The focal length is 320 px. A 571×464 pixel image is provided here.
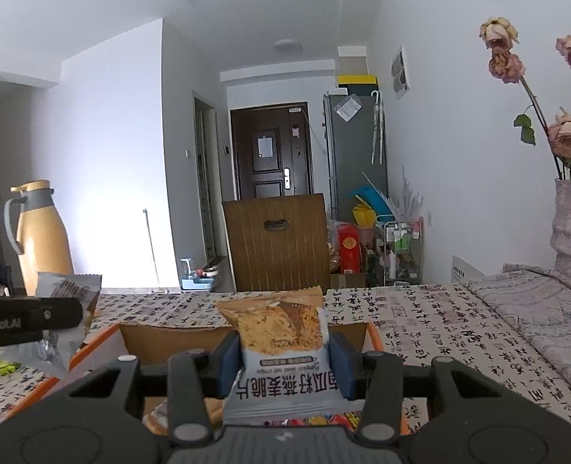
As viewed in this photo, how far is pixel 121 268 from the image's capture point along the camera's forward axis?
2806mm

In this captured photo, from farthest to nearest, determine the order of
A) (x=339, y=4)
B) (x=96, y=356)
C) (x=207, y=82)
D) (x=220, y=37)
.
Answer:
(x=207, y=82) > (x=220, y=37) > (x=339, y=4) > (x=96, y=356)

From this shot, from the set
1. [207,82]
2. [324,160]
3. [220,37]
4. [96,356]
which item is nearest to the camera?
[96,356]

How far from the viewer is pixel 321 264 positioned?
3.939ft

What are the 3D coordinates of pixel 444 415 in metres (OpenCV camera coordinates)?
(0.034, 0.038, 0.053)

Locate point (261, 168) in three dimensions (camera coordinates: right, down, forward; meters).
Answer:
(-0.357, -0.954, 4.725)

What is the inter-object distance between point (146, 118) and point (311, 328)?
9.645ft

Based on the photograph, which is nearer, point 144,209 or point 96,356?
point 96,356

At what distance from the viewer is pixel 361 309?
53.3cm

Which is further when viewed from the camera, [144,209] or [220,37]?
[220,37]

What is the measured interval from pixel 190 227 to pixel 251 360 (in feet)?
10.542

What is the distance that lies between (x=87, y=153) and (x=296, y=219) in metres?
2.557

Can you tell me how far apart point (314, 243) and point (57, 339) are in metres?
1.081

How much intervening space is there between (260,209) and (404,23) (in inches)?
65.62

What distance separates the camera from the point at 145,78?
2.492 meters

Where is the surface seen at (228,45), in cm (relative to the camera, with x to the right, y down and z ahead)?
(-67.5, -226.5, 332.9)

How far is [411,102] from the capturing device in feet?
6.130

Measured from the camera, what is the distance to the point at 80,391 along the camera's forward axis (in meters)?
0.062

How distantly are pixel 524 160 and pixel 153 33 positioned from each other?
3.060 metres

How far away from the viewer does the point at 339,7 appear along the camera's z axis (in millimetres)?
2508

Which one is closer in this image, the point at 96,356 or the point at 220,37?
the point at 96,356

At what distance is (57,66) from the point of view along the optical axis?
2.486 metres

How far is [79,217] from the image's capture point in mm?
2753
